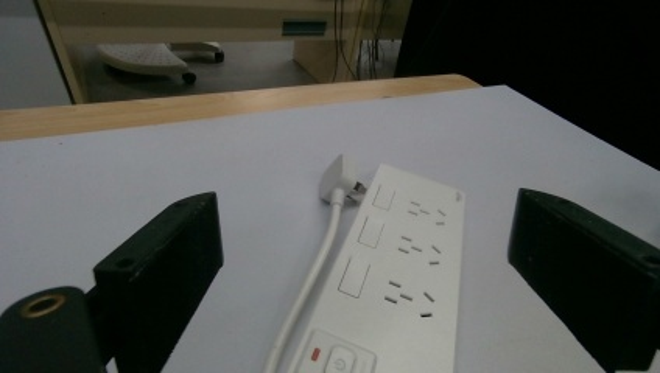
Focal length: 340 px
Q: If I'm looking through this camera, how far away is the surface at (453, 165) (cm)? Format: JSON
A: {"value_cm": 39.0}
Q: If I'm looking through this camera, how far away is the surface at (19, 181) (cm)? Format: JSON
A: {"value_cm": 26.9}
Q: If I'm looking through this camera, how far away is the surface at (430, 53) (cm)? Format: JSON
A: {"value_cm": 145.5}
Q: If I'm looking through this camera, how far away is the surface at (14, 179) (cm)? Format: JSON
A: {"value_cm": 27.0}
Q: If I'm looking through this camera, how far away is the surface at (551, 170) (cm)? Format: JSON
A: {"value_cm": 41.9}
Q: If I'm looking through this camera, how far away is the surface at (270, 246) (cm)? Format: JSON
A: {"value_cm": 26.0}
